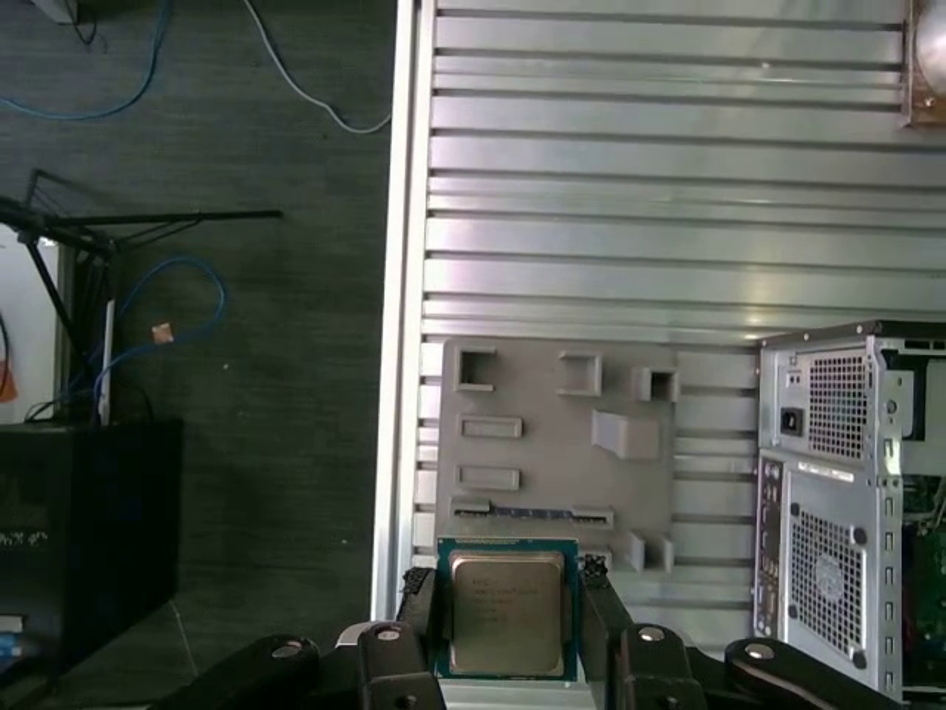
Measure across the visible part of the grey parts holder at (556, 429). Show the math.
True size ≈ 21.8 cm
Opposite edges: (439, 449), (673, 458)
Apparent size = sqrt((673 - 439)^2 + (458 - 449)^2) = 234 px
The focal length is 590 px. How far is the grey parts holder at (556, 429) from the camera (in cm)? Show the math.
Distance from the camera = focal length * true size / apparent size = 590 * 21.8 / 234 = 55.0 cm
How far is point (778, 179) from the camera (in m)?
0.55
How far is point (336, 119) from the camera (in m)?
1.43
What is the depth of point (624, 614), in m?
0.13
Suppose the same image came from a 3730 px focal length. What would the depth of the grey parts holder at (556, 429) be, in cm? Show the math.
Distance from the camera = focal length * true size / apparent size = 3730 * 21.8 / 234 = 347.5 cm
